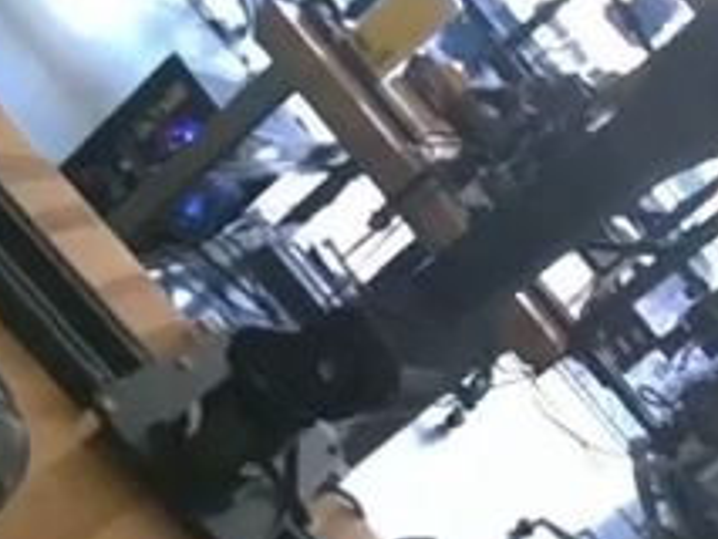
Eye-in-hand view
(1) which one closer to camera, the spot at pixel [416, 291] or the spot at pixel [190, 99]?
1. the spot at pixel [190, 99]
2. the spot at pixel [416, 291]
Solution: 2.
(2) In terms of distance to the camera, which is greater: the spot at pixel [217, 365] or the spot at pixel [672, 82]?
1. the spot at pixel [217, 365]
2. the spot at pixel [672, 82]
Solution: 1.
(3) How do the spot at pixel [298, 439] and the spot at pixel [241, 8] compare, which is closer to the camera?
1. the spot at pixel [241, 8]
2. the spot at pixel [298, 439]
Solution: 2.
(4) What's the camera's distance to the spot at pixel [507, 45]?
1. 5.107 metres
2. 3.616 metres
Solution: 2.
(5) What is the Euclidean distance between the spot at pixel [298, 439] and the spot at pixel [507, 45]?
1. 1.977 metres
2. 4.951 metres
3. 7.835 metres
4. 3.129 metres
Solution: 4.
